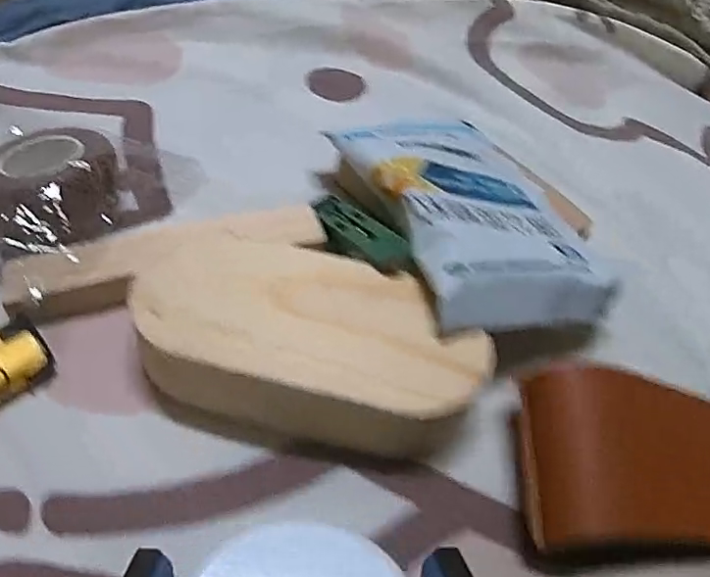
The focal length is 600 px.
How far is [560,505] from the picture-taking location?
0.408ft

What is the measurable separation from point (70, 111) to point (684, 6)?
0.37 meters

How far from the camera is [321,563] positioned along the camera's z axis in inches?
4.43

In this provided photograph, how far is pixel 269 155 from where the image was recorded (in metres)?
0.22

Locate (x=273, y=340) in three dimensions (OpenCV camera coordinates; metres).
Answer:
(-0.019, 0.012, 0.139)

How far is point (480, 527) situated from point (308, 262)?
80 millimetres

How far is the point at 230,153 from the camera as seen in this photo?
0.22m

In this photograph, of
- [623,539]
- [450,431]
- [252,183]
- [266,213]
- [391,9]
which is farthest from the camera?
[391,9]

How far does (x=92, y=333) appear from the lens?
16.0cm

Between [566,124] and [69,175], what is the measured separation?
0.21 m

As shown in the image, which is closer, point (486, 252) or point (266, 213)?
point (486, 252)

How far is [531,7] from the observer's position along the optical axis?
30.8cm

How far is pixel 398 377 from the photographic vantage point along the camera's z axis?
0.14 metres

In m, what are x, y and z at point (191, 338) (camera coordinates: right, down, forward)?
(-0.038, 0.011, 0.137)

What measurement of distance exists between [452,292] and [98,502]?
0.322 ft

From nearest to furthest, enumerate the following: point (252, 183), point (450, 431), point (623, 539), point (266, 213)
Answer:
1. point (623, 539)
2. point (450, 431)
3. point (266, 213)
4. point (252, 183)

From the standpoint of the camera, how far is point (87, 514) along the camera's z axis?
12.3cm

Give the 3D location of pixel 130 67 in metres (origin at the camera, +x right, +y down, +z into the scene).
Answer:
(-0.097, -0.105, 0.249)

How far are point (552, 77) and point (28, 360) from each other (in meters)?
0.28

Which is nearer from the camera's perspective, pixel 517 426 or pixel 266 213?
pixel 517 426

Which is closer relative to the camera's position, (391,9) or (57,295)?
(57,295)

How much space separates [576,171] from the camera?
246 mm

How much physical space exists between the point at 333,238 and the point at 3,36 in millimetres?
241
